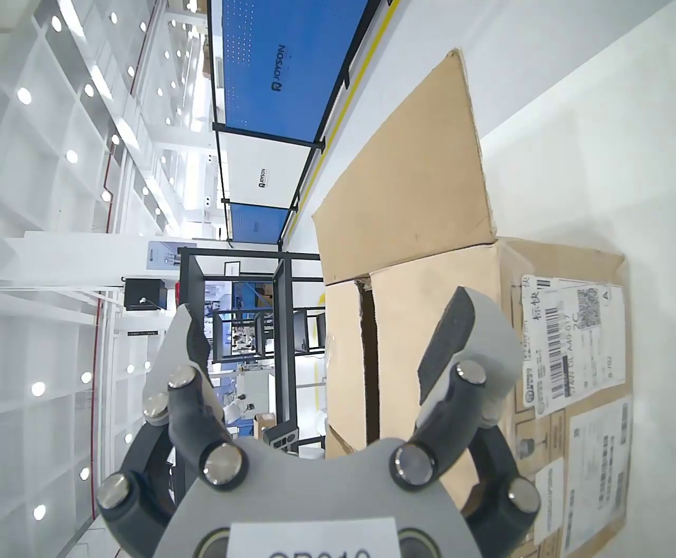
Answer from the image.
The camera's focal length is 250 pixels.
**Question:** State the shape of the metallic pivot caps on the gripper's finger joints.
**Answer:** The metallic pivot caps are round.

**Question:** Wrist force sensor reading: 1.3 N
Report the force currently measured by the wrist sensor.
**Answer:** The wrist sensor measures a force of 1.3 N.

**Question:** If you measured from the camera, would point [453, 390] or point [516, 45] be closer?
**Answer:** point [453, 390]

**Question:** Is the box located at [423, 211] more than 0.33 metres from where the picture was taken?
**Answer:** No.

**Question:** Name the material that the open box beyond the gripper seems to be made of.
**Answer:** Brown corrugated cardboard

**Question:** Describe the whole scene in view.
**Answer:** A grey and black two-fingered gripper points toward a cardboard box with raised flaps and shipping labels on its side. Behind it is a large, bright indoor space with blue and white partition panels, black frames and many ceiling lights. The view appears turned on its side, with the ceiling at the left and the floor at the right.

